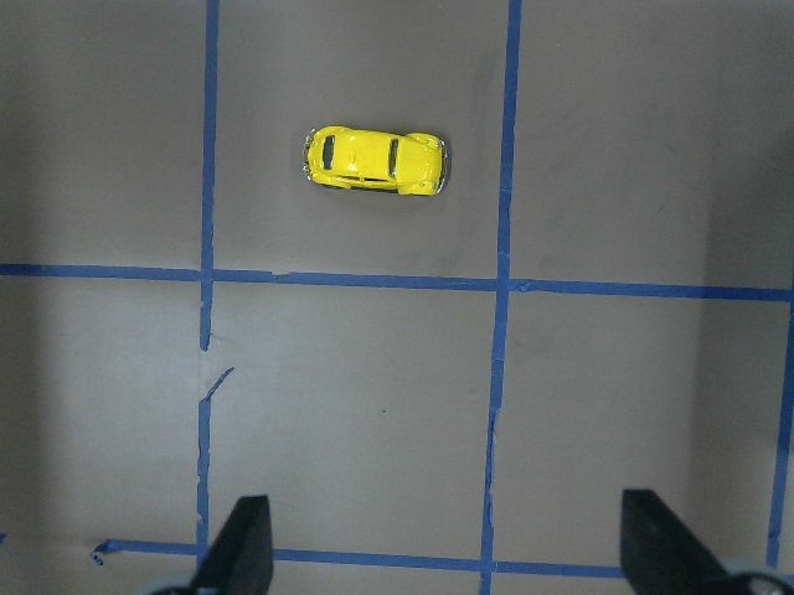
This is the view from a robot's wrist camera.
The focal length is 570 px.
What's the along-axis gap between the gripper tips and the car?
Options: 49 centimeters | 29 centimeters
29 centimeters
The car: how far above or below the gripper axis, as the wrist camera sees it?
Options: up by 14 centimeters | down by 14 centimeters
up by 14 centimeters
For alignment with the car, what lateral step should the arm take?
Options: right by 6 centimeters | left by 6 centimeters
left by 6 centimeters
